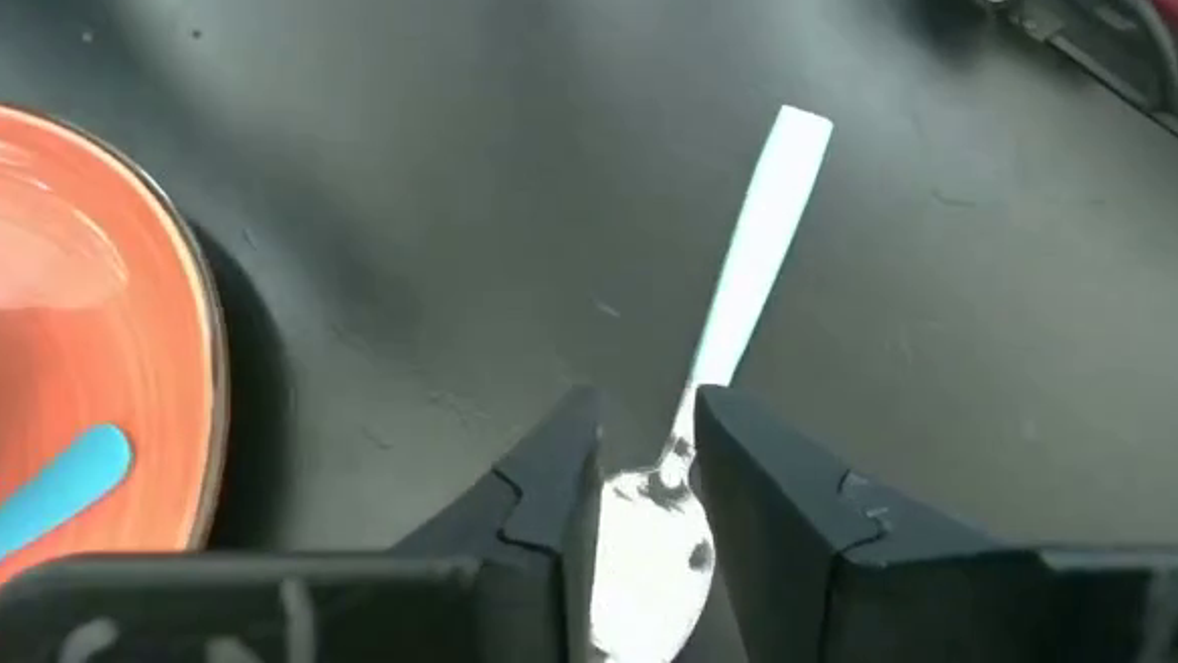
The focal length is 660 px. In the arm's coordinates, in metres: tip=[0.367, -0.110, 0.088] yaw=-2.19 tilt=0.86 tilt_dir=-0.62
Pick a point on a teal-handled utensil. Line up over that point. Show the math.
Teal-handled utensil: pixel (87, 469)
Where the gripper would land: (631, 520)
Gap right in the image ≈ -0.152 m
Gap up in the image ≈ 0.011 m
Image right, in the arm's axes = (cos(yaw), sin(yaw)) = (cos(-2.19), sin(-2.19)) = (-0.580, -0.814)
Image up, in the arm's axes = (-sin(yaw), cos(yaw)) = (0.814, -0.580)
Move = gap right × image right + gap up × image up = -0.152 × (-0.580, -0.814) + 0.011 × (0.814, -0.580) = (0.097, 0.117) m
Goal = tip + move = (0.367, -0.110) + (0.097, 0.117) = (0.464, 0.007) m
Distance to move = √(0.097² + 0.117²) = 0.152 m
Lined up to begin with (within 0.02 m)? 0.152 ≥ 0.02, so no
